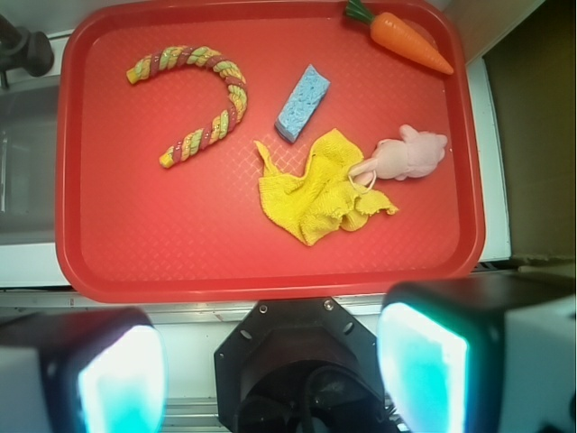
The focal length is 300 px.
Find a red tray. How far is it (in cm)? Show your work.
Pixel: (179, 262)
Endpoints: (58, 151), (475, 151)
Size in pixels = 475 - 58 = 417 px
Real size ~ 40.9 cm
Distance from the camera = focal length * real size / size in pixels = 300 * 40.9 / 417 = 29.4 cm
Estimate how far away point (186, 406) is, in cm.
27.9
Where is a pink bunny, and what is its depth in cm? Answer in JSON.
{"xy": [411, 154], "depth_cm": 26.7}
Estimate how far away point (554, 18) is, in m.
0.22
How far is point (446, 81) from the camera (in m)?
0.30
